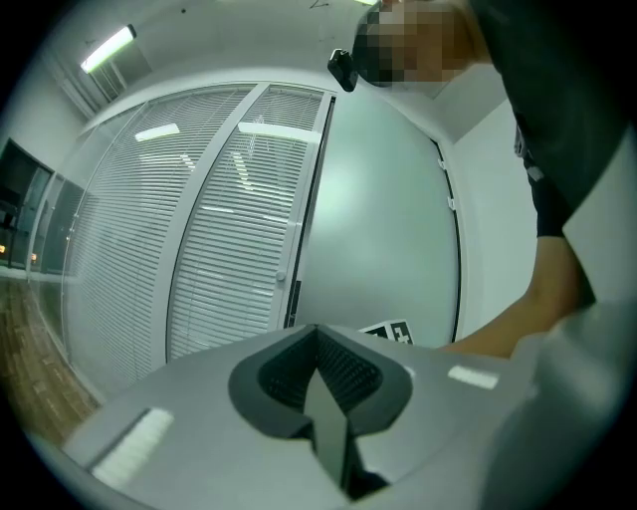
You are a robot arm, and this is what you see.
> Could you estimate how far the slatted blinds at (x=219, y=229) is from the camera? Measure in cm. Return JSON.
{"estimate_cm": 46.8}
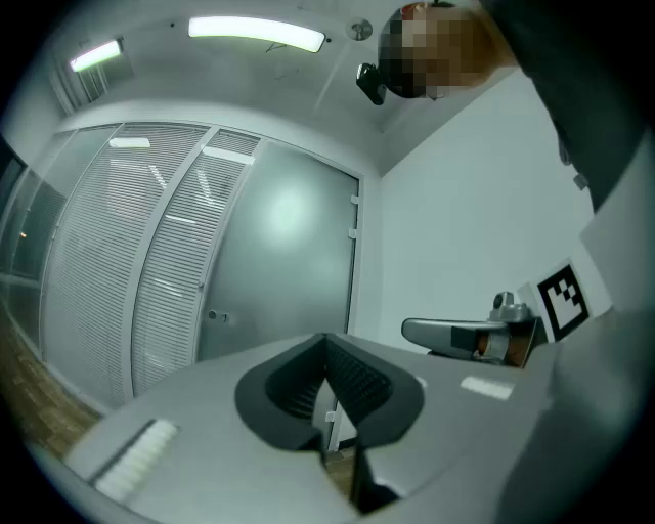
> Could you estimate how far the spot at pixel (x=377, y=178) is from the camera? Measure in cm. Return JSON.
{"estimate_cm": 134.3}
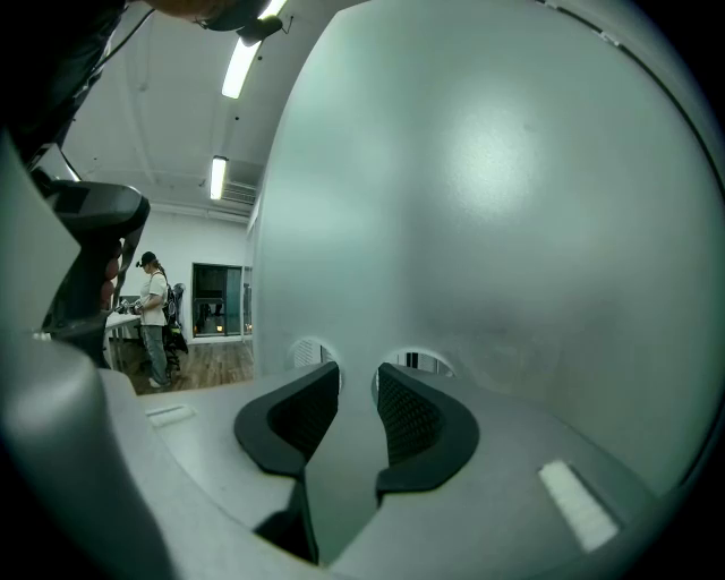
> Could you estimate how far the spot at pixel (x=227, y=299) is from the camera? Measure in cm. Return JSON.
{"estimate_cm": 314.2}
